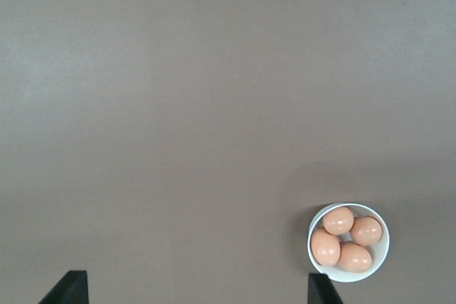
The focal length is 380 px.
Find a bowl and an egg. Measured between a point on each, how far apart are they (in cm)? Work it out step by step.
Bowl: at (380, 249), depth ~ 55.8 cm
Egg: at (325, 244), depth ~ 54.1 cm
Offset in the image plane ~ 8.7 cm
Depth offset = 55.8 - 54.1 = 1.7 cm
Straight-line distance = sqrt(offset in the image plane**2 + depth offset**2) = sqrt(8.7**2 + 1.7**2) = 8.9 cm
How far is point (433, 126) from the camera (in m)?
0.56
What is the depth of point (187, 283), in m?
0.59
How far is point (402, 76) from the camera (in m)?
0.55
